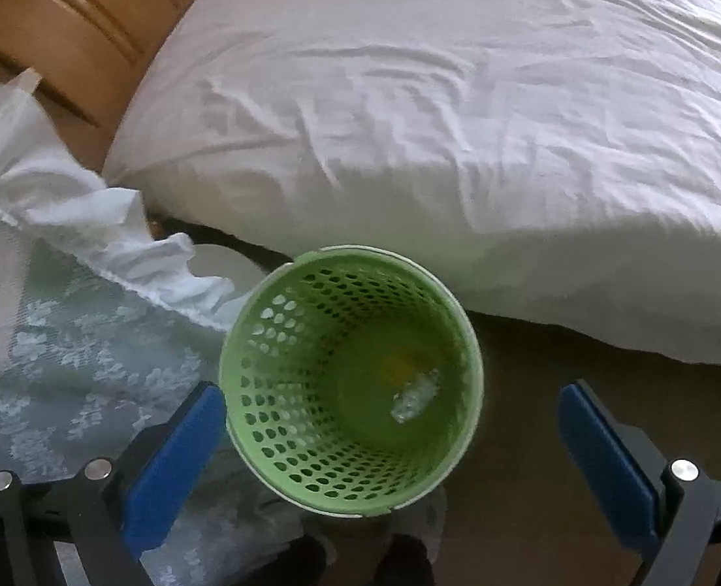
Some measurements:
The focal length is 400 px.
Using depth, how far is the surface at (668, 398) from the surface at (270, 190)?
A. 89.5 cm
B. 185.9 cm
A
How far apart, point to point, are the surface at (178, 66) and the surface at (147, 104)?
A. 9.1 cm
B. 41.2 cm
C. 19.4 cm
A
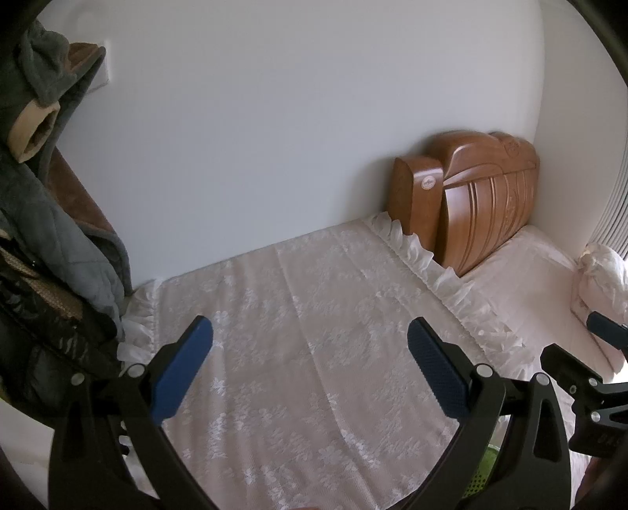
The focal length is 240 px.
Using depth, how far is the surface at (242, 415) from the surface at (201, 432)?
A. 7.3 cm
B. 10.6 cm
A
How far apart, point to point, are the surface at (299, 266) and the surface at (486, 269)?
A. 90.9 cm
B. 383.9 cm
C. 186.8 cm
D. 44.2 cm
A
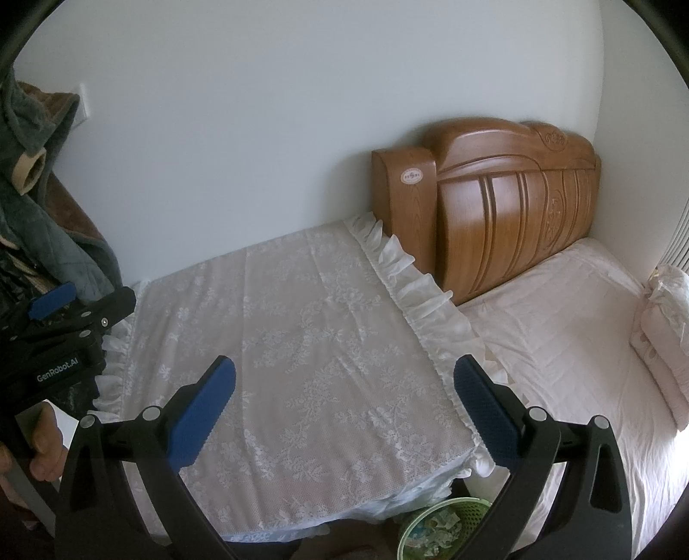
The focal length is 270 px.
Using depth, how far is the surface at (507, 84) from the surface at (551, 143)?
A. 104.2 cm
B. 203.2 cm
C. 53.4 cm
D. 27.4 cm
D
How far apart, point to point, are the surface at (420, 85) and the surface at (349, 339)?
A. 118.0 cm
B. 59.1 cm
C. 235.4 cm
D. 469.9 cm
B
